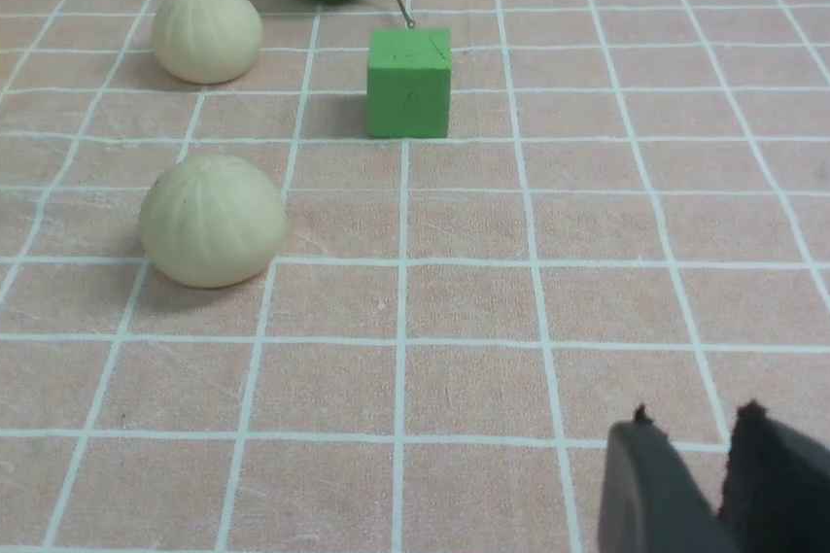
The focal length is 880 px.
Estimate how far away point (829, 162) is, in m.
0.37
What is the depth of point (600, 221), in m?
0.35
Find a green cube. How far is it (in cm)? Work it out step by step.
Position in the image: (411, 51)
Edge pixels: (409, 29), (409, 137)
Apparent size = 137 − 29 = 108 px
Actual size ≈ 4.8 cm
Depth = focal length × actual size ÷ apparent size = 880 × 4.8 ÷ 108 = 39.1 cm
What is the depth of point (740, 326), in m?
0.30
